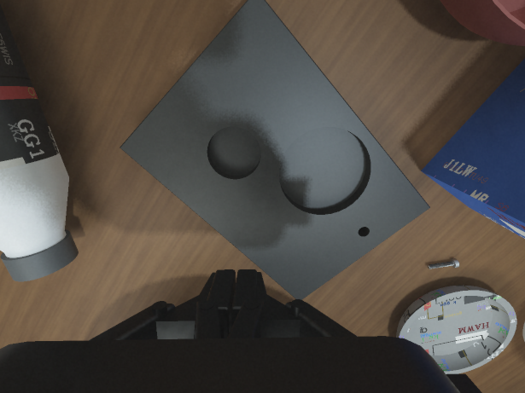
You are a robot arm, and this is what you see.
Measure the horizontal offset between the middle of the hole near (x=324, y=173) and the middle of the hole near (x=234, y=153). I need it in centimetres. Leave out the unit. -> 5
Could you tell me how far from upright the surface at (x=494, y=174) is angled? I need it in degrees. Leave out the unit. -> 0
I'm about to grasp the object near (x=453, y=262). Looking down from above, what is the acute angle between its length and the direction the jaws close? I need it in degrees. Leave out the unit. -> 10
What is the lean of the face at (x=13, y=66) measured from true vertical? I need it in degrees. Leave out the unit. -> 6
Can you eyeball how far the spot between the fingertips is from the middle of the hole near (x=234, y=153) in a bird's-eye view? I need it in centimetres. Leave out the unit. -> 5
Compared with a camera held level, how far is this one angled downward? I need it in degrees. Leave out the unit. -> 68
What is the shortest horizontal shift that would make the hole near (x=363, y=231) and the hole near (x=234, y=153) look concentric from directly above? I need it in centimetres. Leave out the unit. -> 9
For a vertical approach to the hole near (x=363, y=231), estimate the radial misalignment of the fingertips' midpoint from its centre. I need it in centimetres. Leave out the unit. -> 7
